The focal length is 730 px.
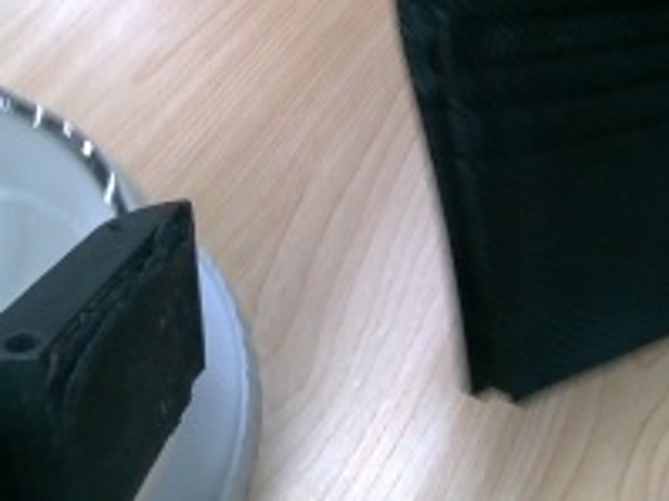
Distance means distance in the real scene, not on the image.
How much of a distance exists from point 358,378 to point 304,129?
102 mm

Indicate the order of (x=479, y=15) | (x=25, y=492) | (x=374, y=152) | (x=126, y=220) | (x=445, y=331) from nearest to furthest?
(x=25, y=492)
(x=126, y=220)
(x=479, y=15)
(x=445, y=331)
(x=374, y=152)

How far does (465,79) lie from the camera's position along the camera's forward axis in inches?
5.96

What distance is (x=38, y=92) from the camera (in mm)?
308

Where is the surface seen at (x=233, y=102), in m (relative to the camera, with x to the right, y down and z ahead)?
(-0.039, -0.059, 0.294)

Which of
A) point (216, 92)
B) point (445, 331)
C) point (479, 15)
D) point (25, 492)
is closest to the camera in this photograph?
point (25, 492)

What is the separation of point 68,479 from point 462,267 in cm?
10.6

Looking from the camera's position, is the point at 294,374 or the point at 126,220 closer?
the point at 126,220

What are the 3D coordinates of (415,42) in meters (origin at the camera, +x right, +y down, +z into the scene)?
(0.017, -0.044, 0.152)

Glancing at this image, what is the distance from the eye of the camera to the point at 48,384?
6.8 cm

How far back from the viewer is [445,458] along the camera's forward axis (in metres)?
0.220

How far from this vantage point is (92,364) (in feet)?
0.243

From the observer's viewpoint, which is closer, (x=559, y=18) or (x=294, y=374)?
(x=559, y=18)

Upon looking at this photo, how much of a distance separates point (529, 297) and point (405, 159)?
0.120m

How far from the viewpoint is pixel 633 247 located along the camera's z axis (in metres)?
0.172

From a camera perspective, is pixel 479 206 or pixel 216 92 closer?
pixel 479 206

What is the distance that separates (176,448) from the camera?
21.9 centimetres

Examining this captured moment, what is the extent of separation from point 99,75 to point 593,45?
215mm

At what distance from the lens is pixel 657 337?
17.8cm

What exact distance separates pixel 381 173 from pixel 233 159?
0.057 m

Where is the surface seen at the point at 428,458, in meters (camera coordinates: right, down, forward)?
(0.029, 0.062, 0.221)

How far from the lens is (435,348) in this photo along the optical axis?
23.6 cm

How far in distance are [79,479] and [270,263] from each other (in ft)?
0.610
